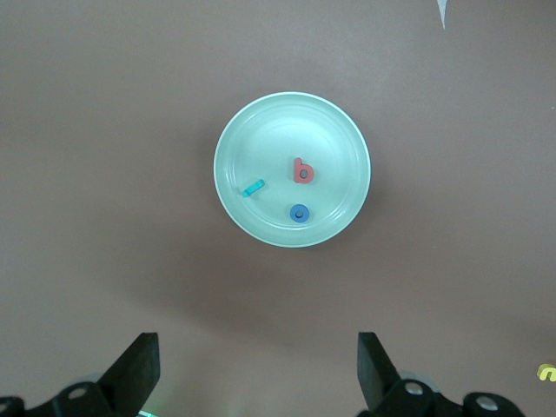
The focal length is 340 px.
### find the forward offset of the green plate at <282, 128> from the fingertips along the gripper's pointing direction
27.7 cm

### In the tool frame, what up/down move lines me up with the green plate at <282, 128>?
Up by 14.5 cm

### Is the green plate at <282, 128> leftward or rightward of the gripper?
Right

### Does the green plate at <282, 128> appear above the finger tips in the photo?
Yes

